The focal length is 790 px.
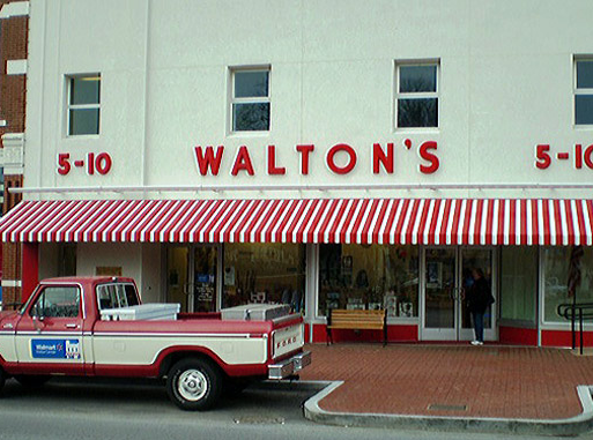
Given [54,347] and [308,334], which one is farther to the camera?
[308,334]

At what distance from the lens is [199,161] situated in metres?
18.3

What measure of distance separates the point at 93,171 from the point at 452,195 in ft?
28.0

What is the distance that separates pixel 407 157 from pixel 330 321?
158 inches

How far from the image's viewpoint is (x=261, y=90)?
18481mm

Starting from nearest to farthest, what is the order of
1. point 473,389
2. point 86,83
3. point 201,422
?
point 201,422 → point 473,389 → point 86,83

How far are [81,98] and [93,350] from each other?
1038 cm

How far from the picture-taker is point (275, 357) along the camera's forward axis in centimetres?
1054

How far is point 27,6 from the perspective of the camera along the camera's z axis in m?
19.9

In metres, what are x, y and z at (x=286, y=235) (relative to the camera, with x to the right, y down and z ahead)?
(-0.22, 0.31, 16.28)

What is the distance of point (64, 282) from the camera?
1133 centimetres

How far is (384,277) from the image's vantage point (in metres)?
18.1

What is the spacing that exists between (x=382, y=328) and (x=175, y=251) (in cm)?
580

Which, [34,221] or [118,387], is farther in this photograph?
[34,221]

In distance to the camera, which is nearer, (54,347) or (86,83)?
(54,347)

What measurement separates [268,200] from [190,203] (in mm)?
1828

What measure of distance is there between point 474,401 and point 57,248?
1279 cm

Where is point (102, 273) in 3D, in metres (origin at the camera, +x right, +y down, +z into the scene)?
(-4.75, 1.30, 19.25)

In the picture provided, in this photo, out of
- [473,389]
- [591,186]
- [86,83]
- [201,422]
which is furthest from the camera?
[86,83]

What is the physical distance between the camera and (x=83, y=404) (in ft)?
37.6

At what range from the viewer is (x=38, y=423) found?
32.9 feet

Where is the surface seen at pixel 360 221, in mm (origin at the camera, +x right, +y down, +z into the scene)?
(1323, 25, 16429)

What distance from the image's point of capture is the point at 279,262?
1867 cm
